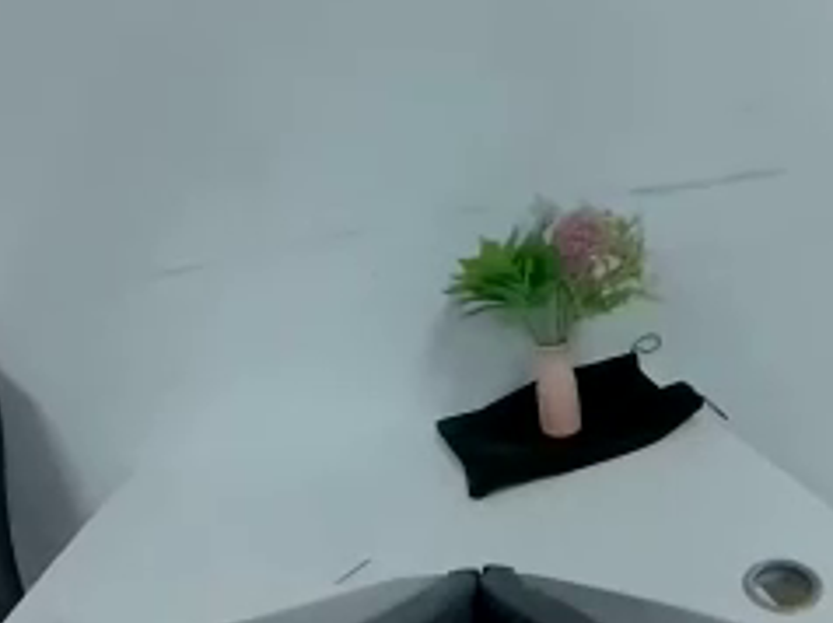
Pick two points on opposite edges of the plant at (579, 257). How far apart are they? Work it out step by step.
Actual span ≈ 23.5 cm
Edge pixels: (480, 314), (638, 224)
Apparent span = sqrt((638 - 480)^2 + (314 - 224)^2) = 182 px
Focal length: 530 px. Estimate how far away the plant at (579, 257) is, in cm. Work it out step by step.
Distance from the camera = focal length * actual span / apparent span = 530 * 23.5 / 182 = 68.4 cm
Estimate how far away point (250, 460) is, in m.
0.75
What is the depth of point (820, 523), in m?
0.44
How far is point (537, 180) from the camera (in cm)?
75.4
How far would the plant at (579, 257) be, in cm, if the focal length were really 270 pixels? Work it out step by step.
Distance from the camera = focal length * actual span / apparent span = 270 * 23.5 / 182 = 34.9 cm
